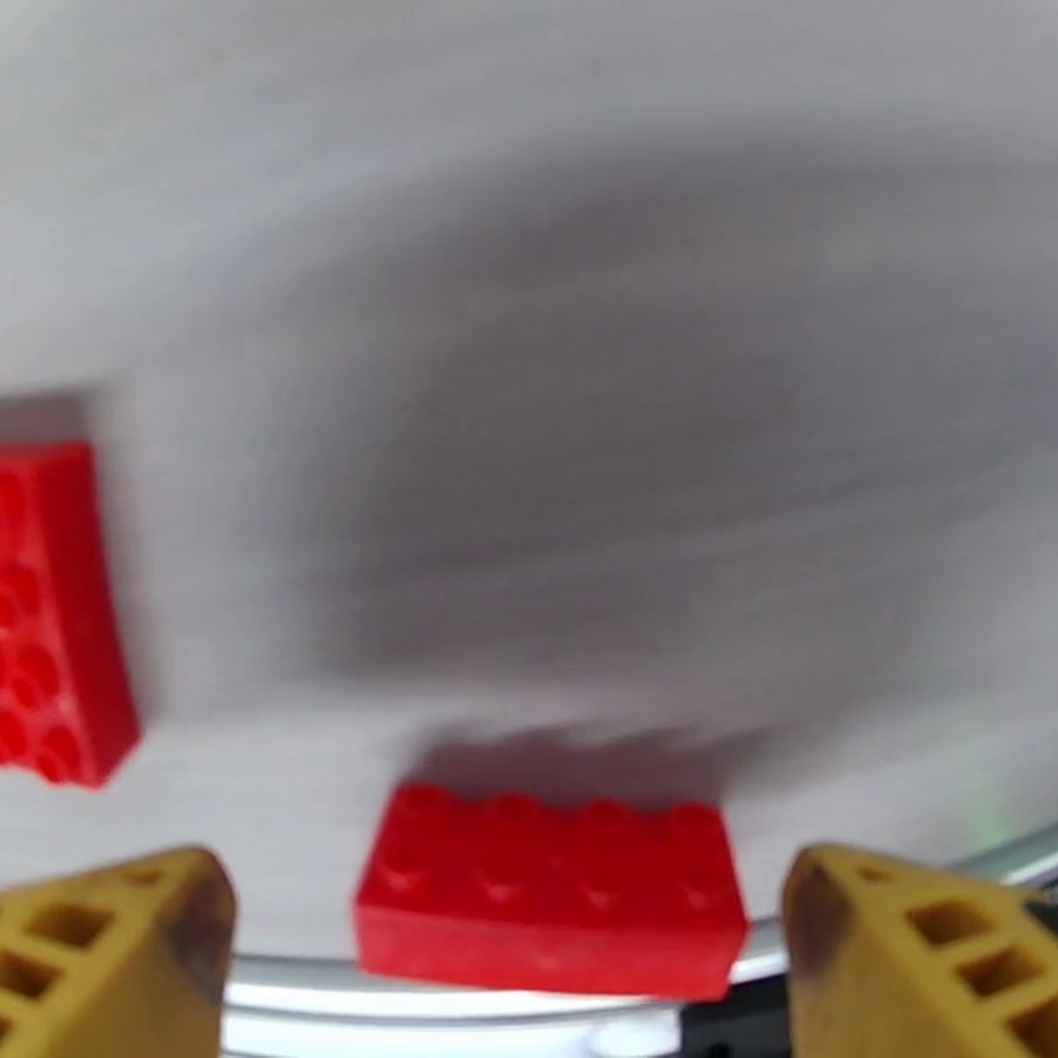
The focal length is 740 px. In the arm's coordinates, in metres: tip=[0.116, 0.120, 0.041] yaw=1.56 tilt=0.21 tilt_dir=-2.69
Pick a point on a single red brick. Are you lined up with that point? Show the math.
Single red brick: at (549, 890)
Spot straight below the gripper: (549, 763)
Offset right in the picture ≈ 0.002 m
Offset up in the picture ≈ -0.006 m
Picture right, in the arm's axes = (cos(yaw), sin(yaw)) = (cos(1.56), sin(1.56)) = (0.011, 1.000)
Picture up, in the arm's axes = (-sin(yaw), cos(yaw)) = (-1.000, 0.011)
Move = offset right * picture right + offset up * picture up = 0.002 * (0.011, 1.000) + (-0.006) * (-1.000, 0.011) = (0.006, 0.002) m
New position = tip + move = (0.116, 0.120) + (0.006, 0.002) = (0.122, 0.122) m
Length of the move = sqrt(0.006^2 + 0.002^2) = 0.006 m
Lined up (within 0.02 m)? 0.006 < 0.02, so yes
